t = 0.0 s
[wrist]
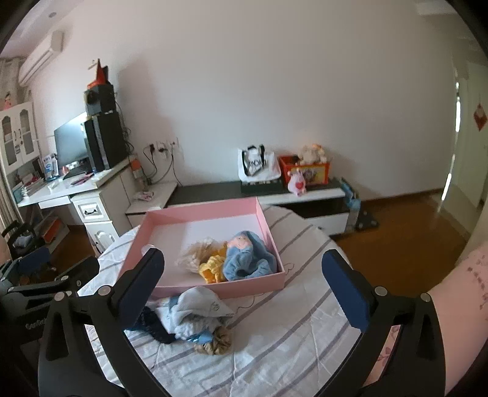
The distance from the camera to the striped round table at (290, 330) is 8.1 inches.
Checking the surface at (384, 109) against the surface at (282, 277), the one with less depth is the surface at (282, 277).
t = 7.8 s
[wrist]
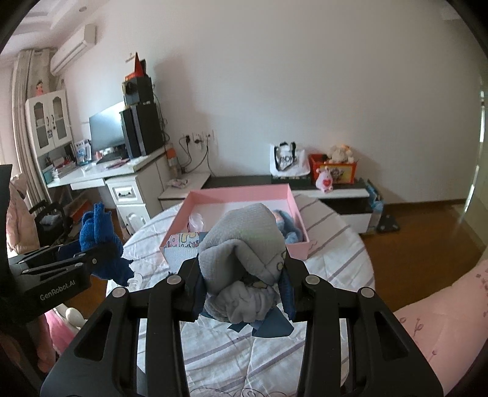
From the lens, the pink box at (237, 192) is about 20.7 inches away.
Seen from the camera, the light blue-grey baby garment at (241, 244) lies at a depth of 3.4 inches.
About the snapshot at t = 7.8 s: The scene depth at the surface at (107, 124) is 50.2 inches.
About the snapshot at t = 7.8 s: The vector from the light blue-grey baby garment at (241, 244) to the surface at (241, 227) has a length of 0.4 inches.
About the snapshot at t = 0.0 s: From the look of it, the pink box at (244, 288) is 10.1 inches from the camera.
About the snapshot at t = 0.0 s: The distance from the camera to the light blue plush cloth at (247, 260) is 10.7 inches.
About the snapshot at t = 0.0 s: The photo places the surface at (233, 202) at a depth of 17.9 inches.
